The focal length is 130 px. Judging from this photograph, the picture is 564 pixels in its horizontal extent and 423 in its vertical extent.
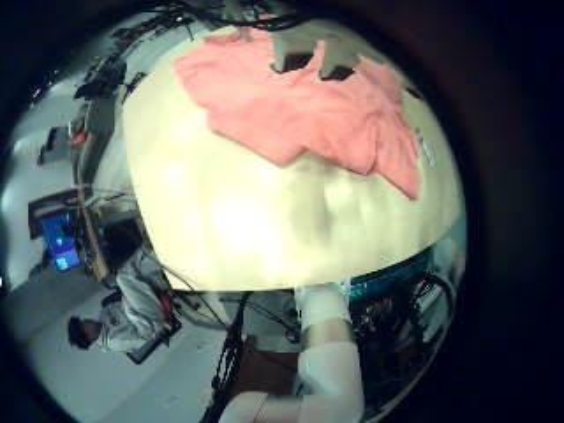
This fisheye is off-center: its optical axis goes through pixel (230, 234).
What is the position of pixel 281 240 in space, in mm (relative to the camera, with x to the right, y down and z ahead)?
(90, 11, 226)

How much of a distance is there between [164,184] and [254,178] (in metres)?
0.222

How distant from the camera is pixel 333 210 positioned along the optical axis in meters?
0.175

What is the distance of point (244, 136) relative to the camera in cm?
18.5

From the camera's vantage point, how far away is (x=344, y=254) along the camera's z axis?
0.605ft

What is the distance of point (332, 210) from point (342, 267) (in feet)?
0.352

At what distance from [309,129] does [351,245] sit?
0.668 feet

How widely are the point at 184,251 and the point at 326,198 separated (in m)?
0.332

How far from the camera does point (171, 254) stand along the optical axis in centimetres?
36.0

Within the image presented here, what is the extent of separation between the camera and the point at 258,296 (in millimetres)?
462

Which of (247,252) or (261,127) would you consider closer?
(261,127)

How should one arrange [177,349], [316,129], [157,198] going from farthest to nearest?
[177,349] > [157,198] > [316,129]

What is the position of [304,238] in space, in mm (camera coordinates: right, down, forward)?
(126, 8, 209)

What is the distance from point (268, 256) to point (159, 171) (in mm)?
327

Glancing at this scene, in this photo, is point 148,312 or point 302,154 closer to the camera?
point 302,154

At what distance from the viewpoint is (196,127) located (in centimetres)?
22.0

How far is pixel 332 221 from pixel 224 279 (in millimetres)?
254

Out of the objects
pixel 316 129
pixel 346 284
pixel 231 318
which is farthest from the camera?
pixel 231 318

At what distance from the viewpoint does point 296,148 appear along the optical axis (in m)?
0.160

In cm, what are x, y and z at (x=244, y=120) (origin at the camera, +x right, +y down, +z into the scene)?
(2.2, -18.9, 17.4)

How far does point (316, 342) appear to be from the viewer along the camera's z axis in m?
0.125

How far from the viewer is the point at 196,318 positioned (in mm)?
1680

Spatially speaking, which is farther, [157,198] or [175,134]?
[157,198]
